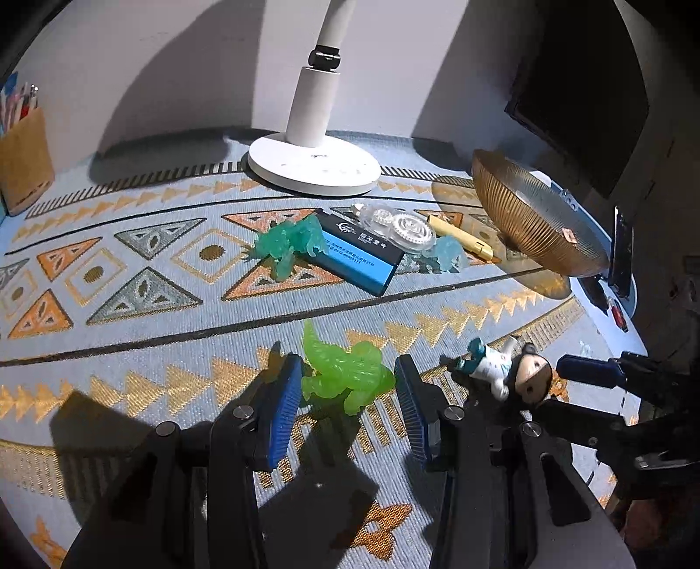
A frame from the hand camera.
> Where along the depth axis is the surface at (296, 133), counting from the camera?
about 0.279 metres
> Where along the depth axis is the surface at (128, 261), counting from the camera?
about 0.149 metres
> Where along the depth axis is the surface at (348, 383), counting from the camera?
about 0.115 metres
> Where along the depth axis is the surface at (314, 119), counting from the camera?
about 0.267 metres
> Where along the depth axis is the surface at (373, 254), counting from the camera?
about 0.198 metres
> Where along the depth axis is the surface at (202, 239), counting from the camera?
about 0.180 metres
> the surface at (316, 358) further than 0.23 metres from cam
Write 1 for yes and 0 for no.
0
